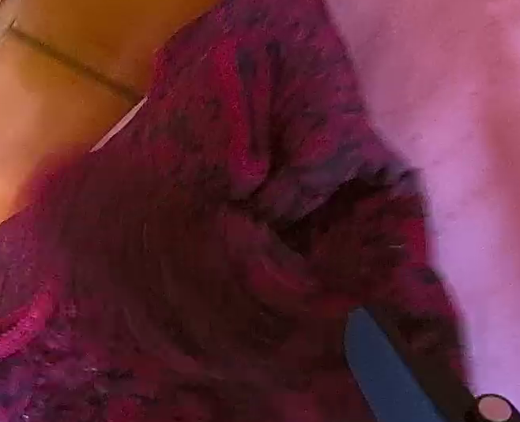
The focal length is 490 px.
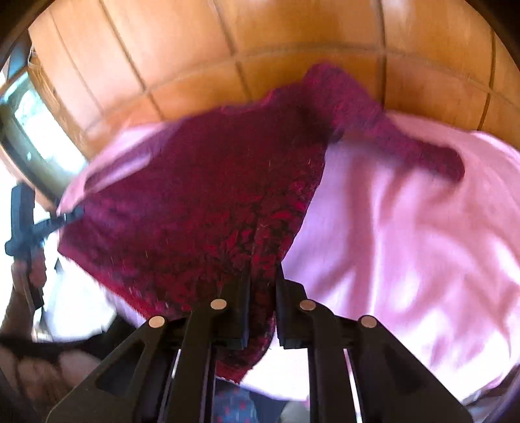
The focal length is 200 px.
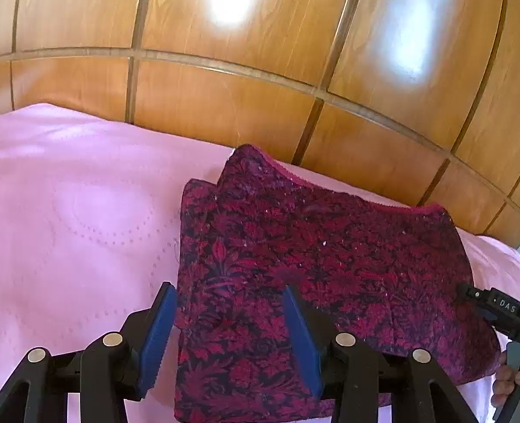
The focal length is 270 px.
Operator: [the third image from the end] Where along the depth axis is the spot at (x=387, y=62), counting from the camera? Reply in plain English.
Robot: Somewhere near 0.236 metres.
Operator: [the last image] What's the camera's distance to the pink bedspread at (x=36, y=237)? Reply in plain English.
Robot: It's roughly 0.207 metres from the lens.
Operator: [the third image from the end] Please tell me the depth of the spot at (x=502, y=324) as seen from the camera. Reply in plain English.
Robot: Roughly 0.148 metres from the viewpoint.
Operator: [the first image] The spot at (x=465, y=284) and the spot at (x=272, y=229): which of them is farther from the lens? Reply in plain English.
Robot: My answer is the spot at (x=272, y=229).
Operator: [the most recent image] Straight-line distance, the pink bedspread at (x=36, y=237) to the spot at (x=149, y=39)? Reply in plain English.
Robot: Best guess: 0.446 metres.
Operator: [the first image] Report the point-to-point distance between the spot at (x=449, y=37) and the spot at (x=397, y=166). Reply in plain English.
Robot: About 0.071 metres apart.
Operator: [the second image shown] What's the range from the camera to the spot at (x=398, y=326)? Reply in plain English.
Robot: It's roughly 0.167 metres from the lens.
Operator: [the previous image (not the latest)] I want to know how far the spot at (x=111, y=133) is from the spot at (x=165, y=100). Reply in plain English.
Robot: Straight line: 0.561 metres.
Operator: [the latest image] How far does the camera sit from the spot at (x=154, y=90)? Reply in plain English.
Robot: Around 0.506 metres.
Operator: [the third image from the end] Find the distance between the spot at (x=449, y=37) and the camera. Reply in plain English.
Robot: 0.210 metres.
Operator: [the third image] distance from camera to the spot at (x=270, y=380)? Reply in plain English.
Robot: Estimated at 0.146 metres.
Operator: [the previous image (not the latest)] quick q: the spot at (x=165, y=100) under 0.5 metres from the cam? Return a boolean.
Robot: false
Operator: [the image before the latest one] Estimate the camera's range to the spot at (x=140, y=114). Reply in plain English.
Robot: It's roughly 0.723 metres from the lens.
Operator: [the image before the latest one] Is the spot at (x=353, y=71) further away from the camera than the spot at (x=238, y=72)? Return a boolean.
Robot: false
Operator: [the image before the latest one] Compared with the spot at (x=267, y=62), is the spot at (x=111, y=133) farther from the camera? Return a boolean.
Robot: true
